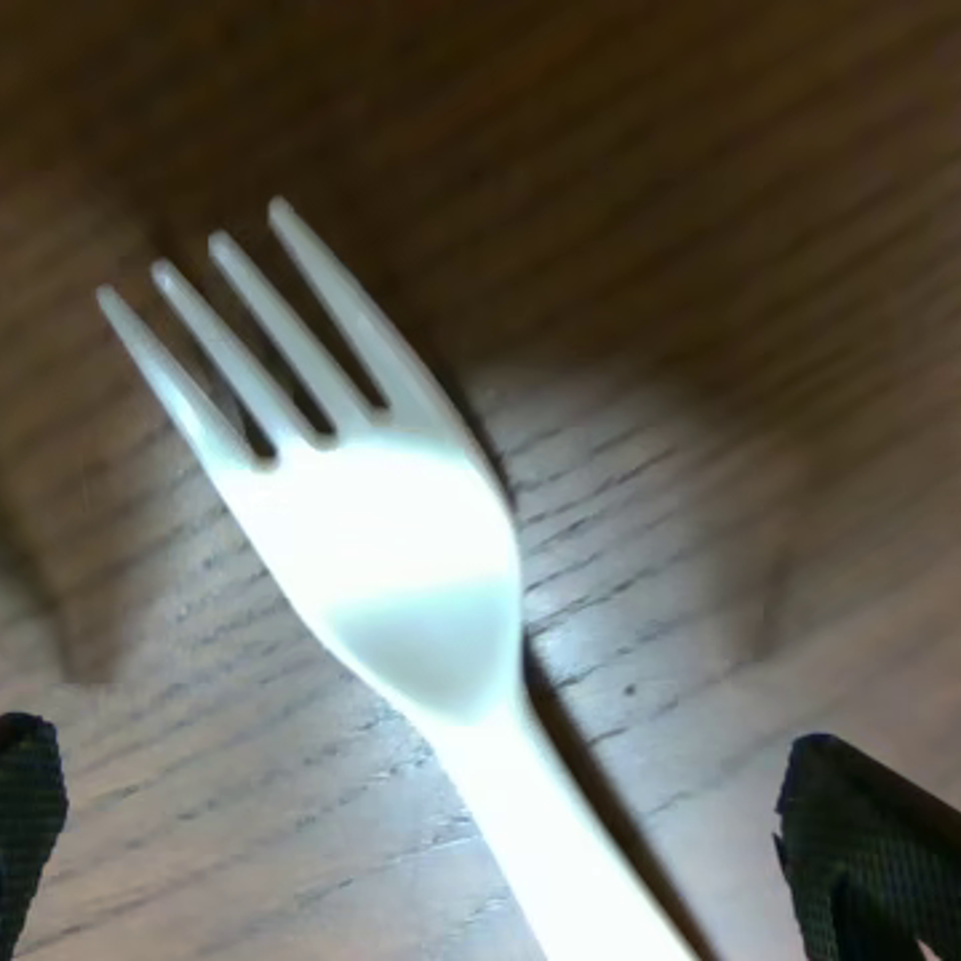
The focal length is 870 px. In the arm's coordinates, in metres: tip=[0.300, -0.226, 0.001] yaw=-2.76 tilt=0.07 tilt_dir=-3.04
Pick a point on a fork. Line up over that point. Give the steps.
Fork: at (372, 511)
Where the gripper would land: (406, 723)
Gap right in the image ≈ -0.003 m
Gap up in the image ≈ 0.030 m
Image right, in the arm's axes = (cos(yaw), sin(yaw)) = (cos(-2.76), sin(-2.76)) = (-0.928, -0.372)
Image up, in the arm's axes = (-sin(yaw), cos(yaw)) = (0.372, -0.928)
Move = gap right × image right + gap up × image up = -0.003 × (-0.928, -0.372) + 0.030 × (0.372, -0.928) = (0.014, -0.027) m
New position = tip + move = (0.300, -0.226) + (0.014, -0.027) = (0.314, -0.253) m
Length of the move = √(0.014² + (-0.027)²) = 0.030 m
Lined up already (within 0.02 m)? 0.030 ≥ 0.02, so no
